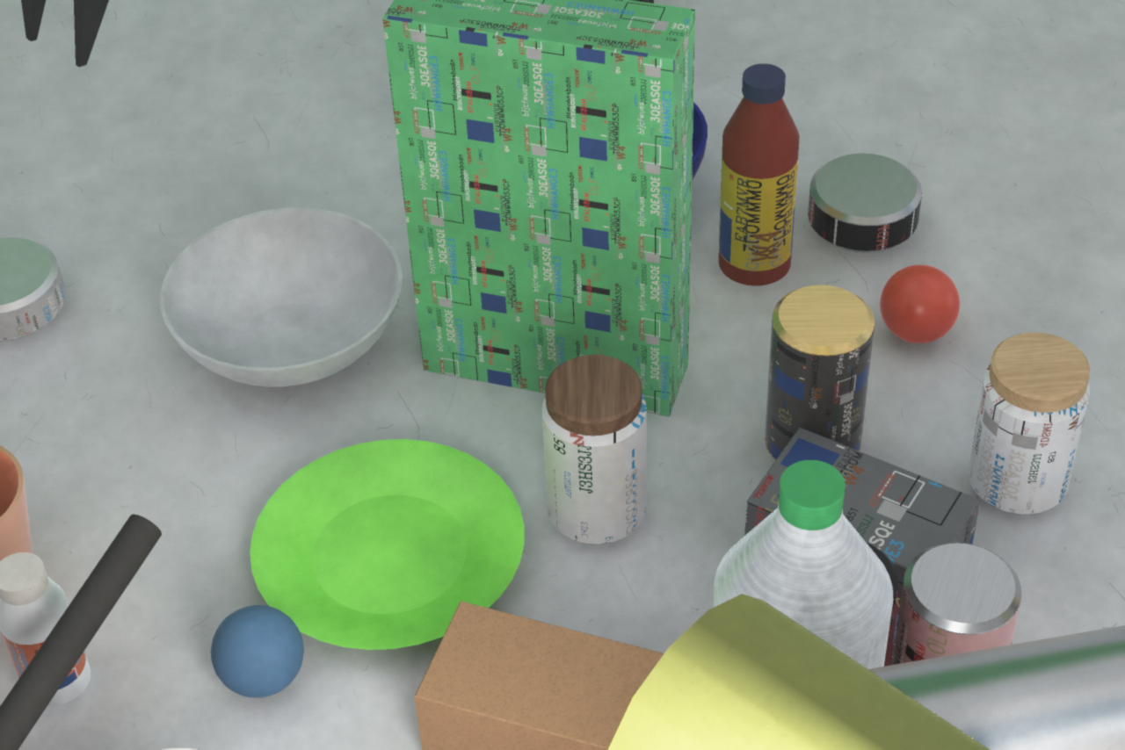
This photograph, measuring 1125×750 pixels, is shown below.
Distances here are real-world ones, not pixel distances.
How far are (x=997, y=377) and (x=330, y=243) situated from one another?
0.516 meters

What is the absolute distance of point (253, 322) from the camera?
1.442 meters

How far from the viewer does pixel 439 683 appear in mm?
1131

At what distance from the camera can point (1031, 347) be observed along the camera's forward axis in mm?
1243

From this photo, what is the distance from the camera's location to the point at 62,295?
146.1 centimetres

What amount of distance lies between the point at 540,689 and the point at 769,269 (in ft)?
1.470

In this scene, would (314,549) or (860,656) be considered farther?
(314,549)

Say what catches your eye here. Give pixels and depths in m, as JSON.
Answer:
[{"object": "can", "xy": [864, 202], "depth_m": 1.470}, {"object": "bowl", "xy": [282, 295], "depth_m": 1.460}]

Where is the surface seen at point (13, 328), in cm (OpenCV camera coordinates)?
(-40.5, -3.4, 143.1)

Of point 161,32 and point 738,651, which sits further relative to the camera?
point 161,32

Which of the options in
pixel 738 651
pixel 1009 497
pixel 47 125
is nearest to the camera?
pixel 738 651

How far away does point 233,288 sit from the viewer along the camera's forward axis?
4.763 ft

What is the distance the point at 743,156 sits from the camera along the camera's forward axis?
137.7 cm

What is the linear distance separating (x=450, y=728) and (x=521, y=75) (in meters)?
0.397

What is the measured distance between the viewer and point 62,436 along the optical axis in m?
1.371

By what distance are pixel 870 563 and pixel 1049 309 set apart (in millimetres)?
555

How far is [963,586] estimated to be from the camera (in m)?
1.096

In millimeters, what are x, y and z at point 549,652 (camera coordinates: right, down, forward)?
(-8, 163, 1145)
